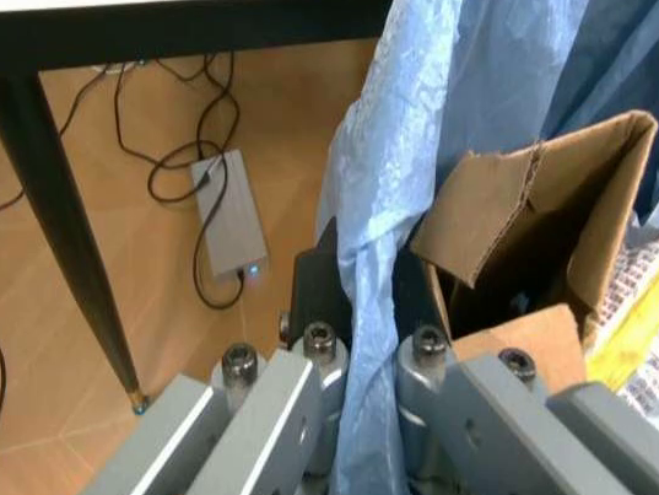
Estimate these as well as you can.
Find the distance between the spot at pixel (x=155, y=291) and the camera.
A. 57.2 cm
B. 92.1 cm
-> B.
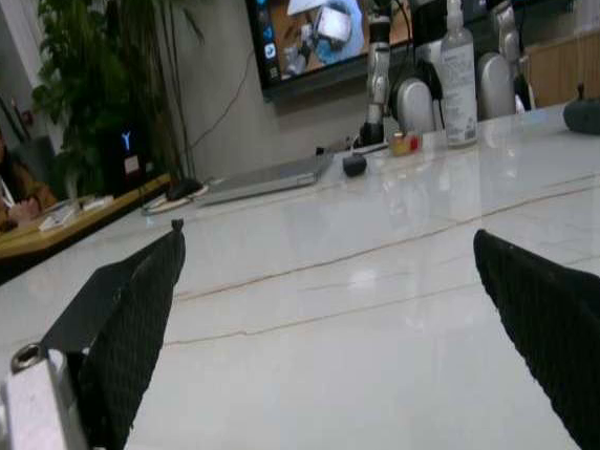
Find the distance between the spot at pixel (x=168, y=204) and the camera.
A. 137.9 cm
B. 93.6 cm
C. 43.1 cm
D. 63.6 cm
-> B.
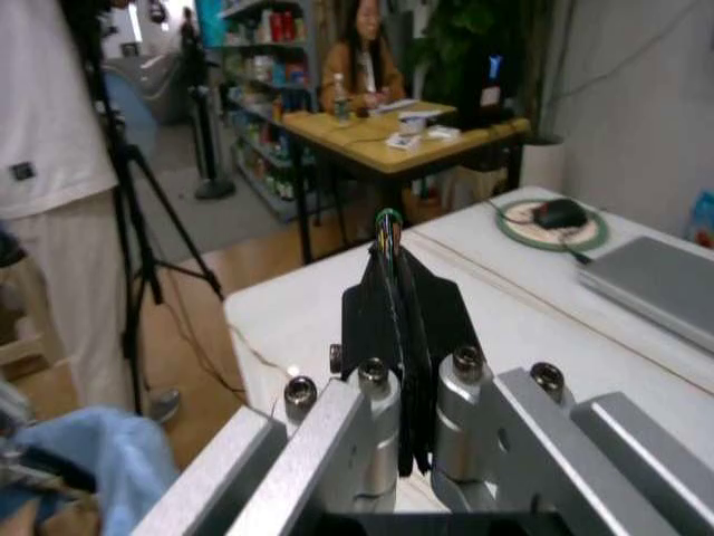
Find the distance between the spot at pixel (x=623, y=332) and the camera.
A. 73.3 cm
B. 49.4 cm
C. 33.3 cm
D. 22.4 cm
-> B.
